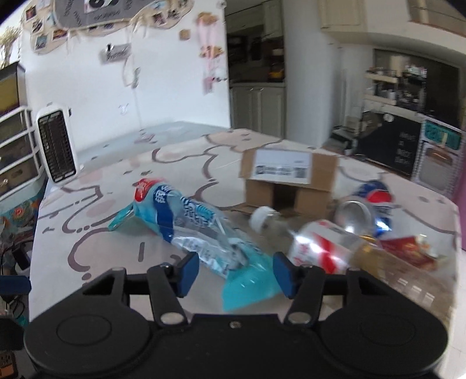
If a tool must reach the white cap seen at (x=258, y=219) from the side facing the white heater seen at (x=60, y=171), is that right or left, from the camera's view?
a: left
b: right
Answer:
a
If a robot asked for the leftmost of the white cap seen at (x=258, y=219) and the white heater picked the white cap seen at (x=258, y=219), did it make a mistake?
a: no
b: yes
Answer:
b
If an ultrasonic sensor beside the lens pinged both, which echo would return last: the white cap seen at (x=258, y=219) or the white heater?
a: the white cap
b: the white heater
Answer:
b
